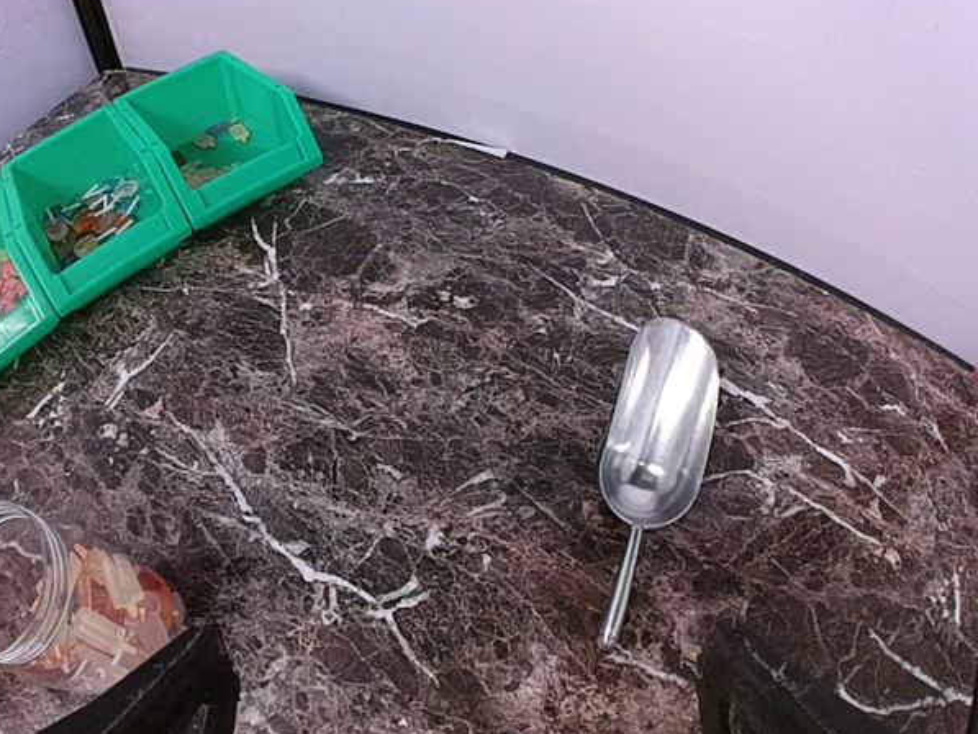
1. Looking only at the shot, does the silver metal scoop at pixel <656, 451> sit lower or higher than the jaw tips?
In the shot, the silver metal scoop at pixel <656, 451> appears higher than the jaw tips.
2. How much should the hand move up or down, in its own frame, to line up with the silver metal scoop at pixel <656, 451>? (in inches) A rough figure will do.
Move 3 inches down.
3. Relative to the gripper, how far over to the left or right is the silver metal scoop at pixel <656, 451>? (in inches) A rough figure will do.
It comes to 4 inches to the right.
